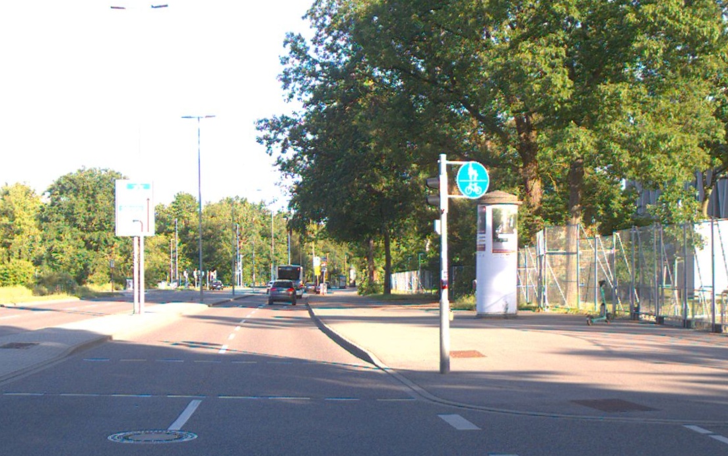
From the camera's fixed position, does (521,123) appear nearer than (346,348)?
No

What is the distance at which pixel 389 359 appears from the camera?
68.3 feet

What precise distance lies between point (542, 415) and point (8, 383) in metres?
7.97

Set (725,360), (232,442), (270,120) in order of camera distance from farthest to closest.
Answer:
(270,120), (725,360), (232,442)

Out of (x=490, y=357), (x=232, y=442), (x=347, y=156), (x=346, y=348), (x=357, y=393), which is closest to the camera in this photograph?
(x=232, y=442)

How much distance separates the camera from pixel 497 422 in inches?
445

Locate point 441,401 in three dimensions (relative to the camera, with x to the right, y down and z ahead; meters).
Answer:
(1.00, 2.14, 13.82)

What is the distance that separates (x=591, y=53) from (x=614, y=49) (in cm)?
97

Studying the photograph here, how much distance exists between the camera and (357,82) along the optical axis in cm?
6826

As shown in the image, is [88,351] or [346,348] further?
[346,348]

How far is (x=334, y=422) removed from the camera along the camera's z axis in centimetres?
1133

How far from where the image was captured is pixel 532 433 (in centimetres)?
1037

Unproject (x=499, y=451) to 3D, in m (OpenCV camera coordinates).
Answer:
(1.19, 1.88, 9.41)

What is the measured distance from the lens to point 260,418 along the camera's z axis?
1185 cm

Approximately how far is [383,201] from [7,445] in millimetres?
61896

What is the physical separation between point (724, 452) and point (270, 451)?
3.88 m

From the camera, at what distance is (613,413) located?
11797mm

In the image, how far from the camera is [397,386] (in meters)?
16.0

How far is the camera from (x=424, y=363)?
780 inches

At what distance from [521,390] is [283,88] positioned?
197 feet

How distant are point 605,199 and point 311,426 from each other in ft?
151

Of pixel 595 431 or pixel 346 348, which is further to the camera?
pixel 346 348

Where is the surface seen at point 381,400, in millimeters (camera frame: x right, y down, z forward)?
(221, 2137, 13843)
